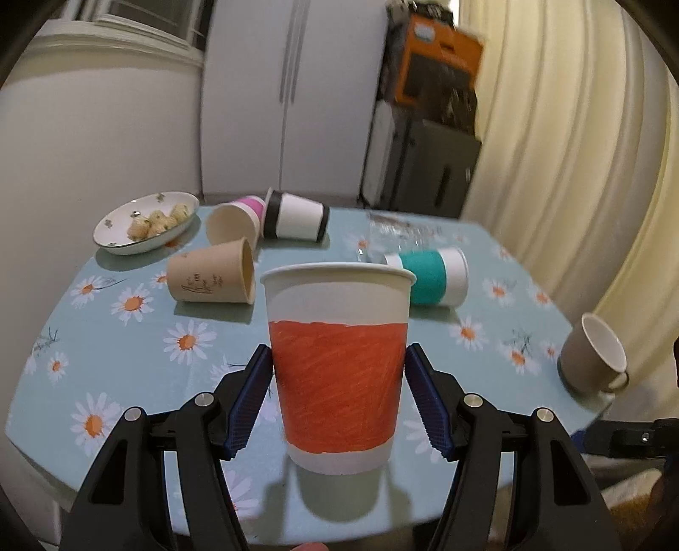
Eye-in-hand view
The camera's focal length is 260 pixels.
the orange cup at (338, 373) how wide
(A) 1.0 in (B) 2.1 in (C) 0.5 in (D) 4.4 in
(B)
